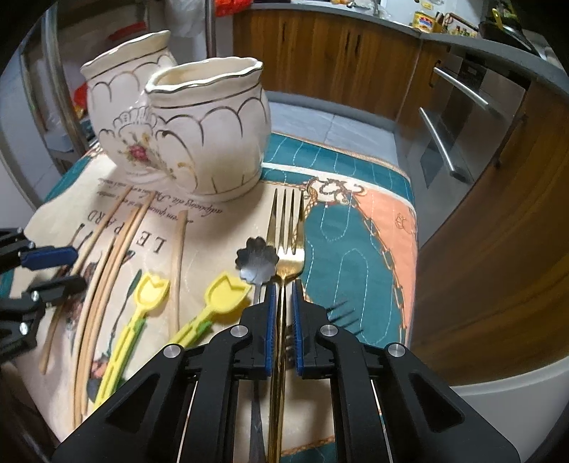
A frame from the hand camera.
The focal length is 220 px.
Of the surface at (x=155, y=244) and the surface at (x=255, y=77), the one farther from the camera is the surface at (x=155, y=244).
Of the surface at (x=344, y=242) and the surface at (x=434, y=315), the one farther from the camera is the surface at (x=434, y=315).
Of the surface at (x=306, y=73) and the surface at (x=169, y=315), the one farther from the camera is the surface at (x=306, y=73).
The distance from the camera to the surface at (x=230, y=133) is 4.6 inches.
